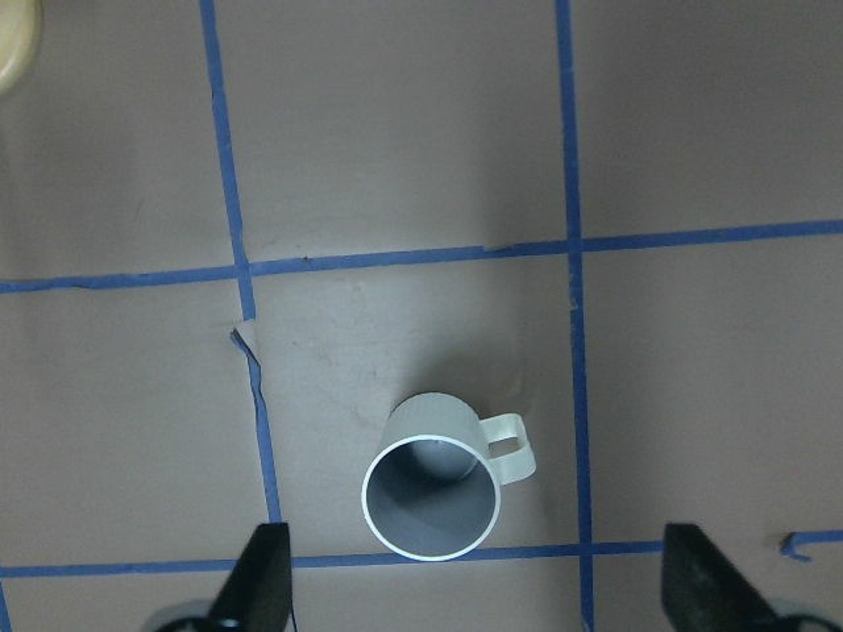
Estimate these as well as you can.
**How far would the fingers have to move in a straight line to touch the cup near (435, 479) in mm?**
Roughly 311 millimetres.

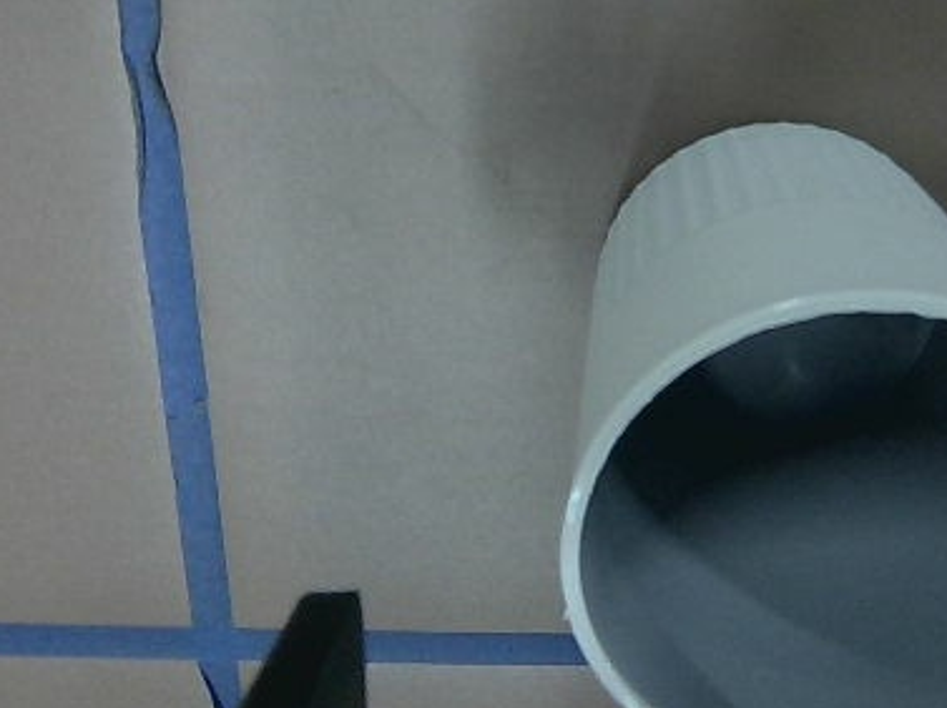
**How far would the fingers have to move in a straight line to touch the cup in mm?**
Roughly 85 millimetres.

